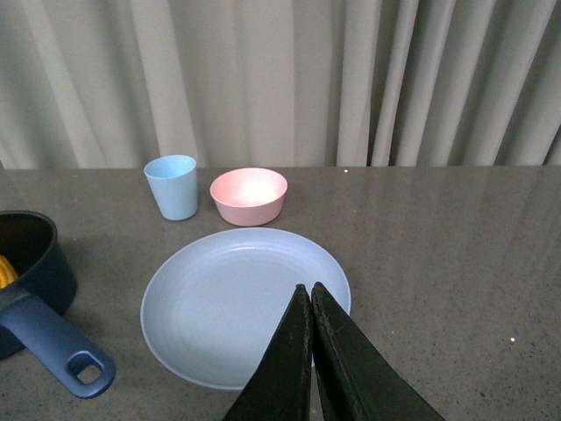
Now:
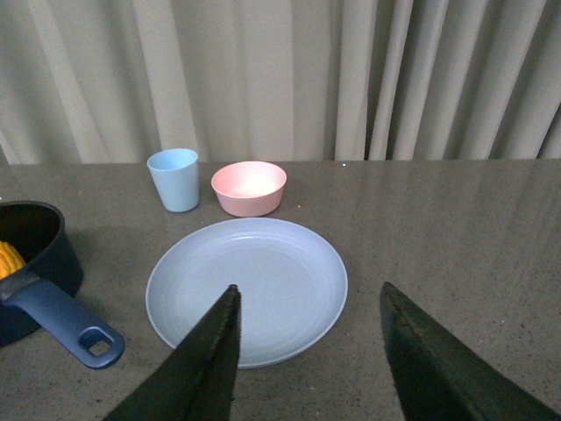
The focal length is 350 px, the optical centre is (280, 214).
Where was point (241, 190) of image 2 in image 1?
[240, 198]
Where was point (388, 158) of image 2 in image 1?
[391, 164]
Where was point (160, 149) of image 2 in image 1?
[158, 155]
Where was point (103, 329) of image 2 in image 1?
[93, 353]
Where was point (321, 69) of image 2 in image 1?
[323, 74]
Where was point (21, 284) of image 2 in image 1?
[9, 301]
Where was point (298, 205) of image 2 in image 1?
[299, 213]
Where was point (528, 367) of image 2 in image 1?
[540, 390]
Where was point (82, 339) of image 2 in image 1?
[70, 365]
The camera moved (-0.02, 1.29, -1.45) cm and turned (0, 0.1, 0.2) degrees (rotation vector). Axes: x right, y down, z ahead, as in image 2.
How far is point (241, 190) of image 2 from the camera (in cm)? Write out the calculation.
Same point in image 1: (240, 198)
Lens distortion: small
Corrected for the turn = (240, 198) rotated by (0, -0.1, -0.2) degrees = (239, 198)
Shift in y = 198 - 190 = 8 px, too small to triangulate
Depth ≈ 60.0 cm
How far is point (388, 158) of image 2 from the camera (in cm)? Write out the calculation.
Same point in image 1: (391, 164)
Lens distortion: small
Corrected for the turn = (391, 164) rotated by (0, -0.1, -0.2) degrees = (390, 164)
Shift in y = 164 - 158 = 6 px, too small to triangulate
Depth ≈ 72.6 cm
